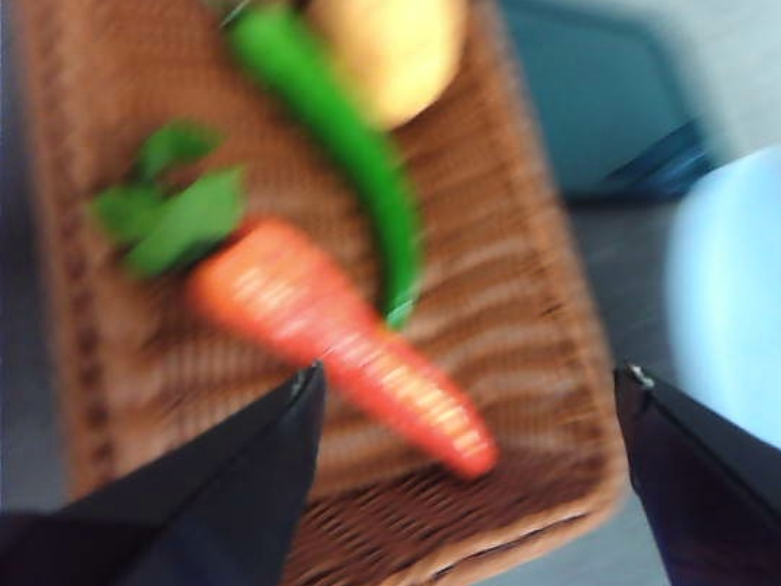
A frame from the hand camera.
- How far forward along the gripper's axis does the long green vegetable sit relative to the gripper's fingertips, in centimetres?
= 16
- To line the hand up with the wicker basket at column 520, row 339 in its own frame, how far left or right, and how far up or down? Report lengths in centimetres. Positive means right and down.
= 2, 7
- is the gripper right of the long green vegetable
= yes
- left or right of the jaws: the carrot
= left
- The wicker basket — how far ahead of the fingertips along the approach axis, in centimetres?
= 15
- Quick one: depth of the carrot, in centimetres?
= 25
